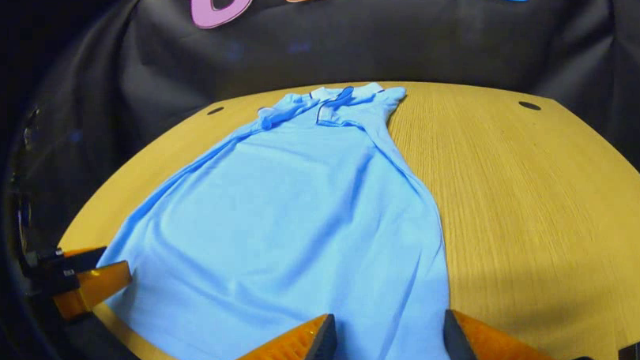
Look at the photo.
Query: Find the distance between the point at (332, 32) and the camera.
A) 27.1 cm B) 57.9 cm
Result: B
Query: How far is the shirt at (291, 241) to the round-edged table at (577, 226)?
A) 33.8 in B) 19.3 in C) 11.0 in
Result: C
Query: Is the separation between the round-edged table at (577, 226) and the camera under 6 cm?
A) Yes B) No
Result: B
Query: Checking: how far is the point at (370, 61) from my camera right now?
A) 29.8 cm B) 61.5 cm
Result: B
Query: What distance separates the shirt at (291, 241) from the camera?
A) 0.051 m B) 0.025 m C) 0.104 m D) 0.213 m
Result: D
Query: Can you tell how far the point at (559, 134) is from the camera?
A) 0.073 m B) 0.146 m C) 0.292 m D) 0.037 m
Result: C
